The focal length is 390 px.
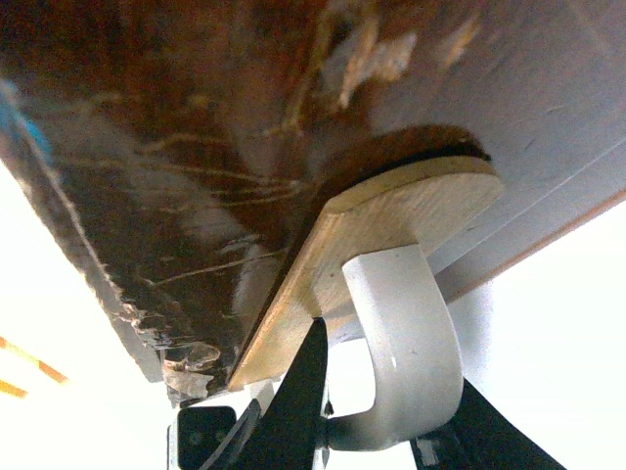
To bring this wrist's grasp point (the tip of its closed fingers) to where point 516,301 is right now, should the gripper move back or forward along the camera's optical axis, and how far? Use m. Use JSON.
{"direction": "forward", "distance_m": 0.128}

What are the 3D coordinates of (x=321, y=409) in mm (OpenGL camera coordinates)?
(1, -32, -73)

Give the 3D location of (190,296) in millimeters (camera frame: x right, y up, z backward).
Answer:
(-23, -11, -74)

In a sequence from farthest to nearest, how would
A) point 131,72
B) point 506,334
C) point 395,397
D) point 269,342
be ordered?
point 506,334 > point 269,342 > point 395,397 > point 131,72

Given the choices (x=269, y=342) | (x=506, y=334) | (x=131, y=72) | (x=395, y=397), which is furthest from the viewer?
(x=506, y=334)

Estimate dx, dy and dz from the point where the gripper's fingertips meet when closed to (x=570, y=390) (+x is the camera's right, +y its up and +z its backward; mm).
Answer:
(126, -56, -100)

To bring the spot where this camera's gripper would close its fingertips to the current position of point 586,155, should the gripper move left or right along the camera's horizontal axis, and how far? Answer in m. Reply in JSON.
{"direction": "right", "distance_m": 0.040}

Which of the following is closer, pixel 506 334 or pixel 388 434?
pixel 388 434

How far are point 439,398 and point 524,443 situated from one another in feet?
0.050

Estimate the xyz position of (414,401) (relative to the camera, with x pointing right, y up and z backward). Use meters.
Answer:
(0.016, -0.025, -0.060)

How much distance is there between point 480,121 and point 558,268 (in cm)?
19.0

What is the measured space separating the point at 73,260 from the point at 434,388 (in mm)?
57

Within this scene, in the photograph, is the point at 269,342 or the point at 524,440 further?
the point at 269,342

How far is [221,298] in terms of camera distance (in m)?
0.077

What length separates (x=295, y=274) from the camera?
0.067 meters

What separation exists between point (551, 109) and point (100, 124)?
5.4 centimetres

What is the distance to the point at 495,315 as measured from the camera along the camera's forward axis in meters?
0.243

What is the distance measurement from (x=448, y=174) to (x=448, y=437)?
0.150 feet

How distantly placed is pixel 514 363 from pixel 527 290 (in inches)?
1.82

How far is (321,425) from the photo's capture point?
7.6cm

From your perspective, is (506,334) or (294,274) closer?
(294,274)

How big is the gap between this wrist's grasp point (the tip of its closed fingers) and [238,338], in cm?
2.8

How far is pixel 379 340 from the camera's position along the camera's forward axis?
0.202ft

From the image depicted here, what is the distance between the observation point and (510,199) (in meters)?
0.074

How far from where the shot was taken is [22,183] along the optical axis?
0.129 feet

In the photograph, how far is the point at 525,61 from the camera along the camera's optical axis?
4.2 cm

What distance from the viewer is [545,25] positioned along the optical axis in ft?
0.126
